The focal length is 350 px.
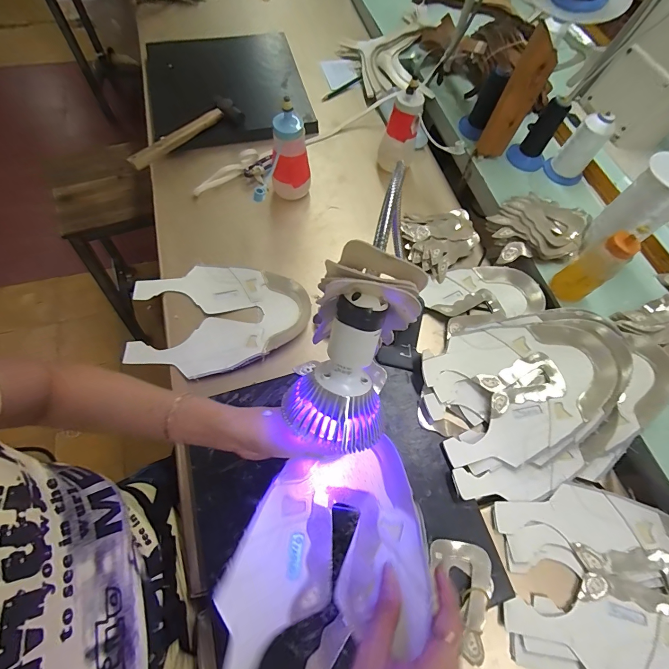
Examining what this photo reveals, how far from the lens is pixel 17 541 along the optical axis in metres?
0.195

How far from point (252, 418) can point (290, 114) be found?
430 millimetres

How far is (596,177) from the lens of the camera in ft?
2.111

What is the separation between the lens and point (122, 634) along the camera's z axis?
9.07 inches

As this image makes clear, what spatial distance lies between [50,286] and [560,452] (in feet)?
5.281

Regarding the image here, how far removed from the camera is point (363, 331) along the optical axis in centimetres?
25.1

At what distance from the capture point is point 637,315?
1.655 feet

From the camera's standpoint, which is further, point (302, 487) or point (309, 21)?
point (309, 21)

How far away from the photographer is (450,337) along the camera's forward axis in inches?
20.24

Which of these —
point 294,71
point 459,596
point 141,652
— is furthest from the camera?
point 294,71

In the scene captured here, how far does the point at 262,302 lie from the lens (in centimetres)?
52.5

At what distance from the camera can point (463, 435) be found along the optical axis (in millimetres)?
451

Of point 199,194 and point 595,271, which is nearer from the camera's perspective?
point 595,271

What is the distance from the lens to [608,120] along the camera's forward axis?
55.4cm

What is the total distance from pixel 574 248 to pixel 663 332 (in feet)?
0.550

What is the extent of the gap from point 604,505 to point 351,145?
70.7 cm

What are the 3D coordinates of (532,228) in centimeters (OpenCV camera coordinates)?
(31.5, -16.9, 55.4)

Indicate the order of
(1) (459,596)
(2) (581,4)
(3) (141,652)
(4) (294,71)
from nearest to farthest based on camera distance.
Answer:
(3) (141,652)
(1) (459,596)
(2) (581,4)
(4) (294,71)

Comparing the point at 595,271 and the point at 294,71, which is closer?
the point at 595,271

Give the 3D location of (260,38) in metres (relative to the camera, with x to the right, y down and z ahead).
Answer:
(-0.163, -0.656, 0.774)

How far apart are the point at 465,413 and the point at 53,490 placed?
1.432 feet

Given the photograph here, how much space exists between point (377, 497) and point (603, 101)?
835mm

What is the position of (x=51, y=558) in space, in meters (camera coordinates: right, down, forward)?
(-0.168, 0.133, 0.207)
